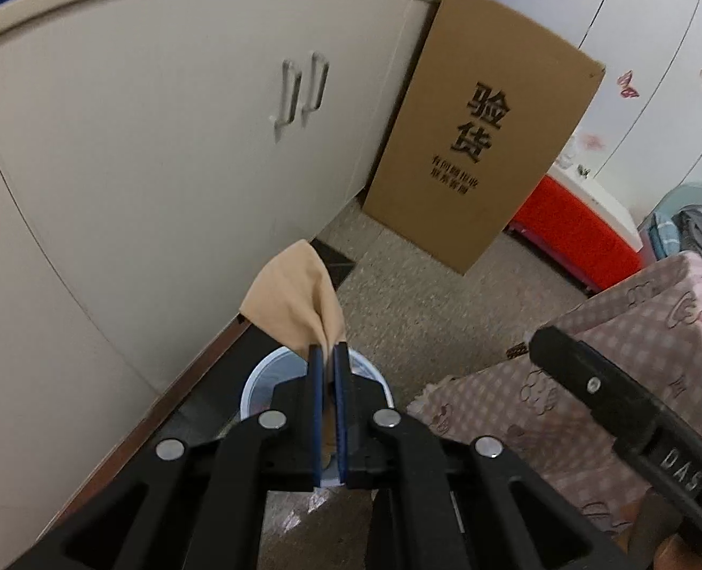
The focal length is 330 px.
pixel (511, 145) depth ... 74.3 centimeters
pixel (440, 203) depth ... 98.2 centimeters
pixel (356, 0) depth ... 35.8 centimeters
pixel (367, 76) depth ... 57.7 centimeters
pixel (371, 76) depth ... 58.7 centimeters
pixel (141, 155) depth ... 24.4 centimeters
